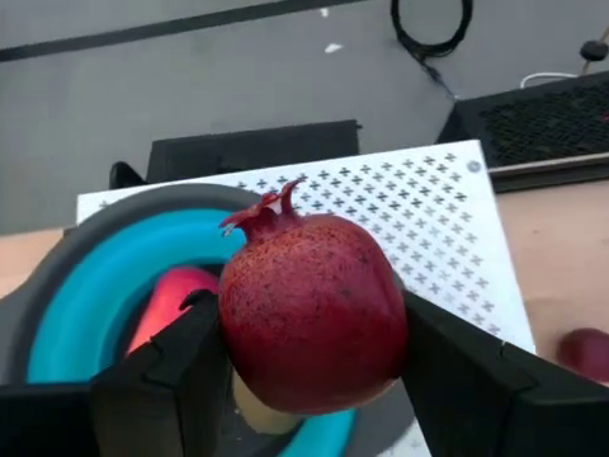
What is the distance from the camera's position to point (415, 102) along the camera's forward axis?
1467 millimetres

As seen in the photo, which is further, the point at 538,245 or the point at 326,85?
the point at 326,85

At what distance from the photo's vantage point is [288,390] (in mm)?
85

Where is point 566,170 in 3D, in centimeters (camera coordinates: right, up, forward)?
(27.5, 6.1, 45.1)

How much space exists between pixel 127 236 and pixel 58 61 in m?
1.762

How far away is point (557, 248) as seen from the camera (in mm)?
435

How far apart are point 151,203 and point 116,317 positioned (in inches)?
3.48

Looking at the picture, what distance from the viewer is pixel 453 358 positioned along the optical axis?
0.076m

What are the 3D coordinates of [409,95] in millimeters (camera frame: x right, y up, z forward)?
(365, 466, 1477)

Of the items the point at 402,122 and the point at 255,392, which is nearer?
the point at 255,392

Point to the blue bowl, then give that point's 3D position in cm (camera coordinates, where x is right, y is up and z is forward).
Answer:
(89,316), at (-13.6, -5.6, 24.8)

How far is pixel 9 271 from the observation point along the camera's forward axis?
1.533ft

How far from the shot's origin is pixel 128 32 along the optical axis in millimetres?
1628

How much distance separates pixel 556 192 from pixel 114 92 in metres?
1.562

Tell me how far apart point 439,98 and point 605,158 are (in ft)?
3.610

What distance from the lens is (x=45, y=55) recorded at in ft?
5.295

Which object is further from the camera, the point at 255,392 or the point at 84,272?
the point at 84,272

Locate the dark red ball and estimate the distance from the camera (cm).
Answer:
[308, 311], 8.1 cm

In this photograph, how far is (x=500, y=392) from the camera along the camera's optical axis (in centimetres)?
6.3
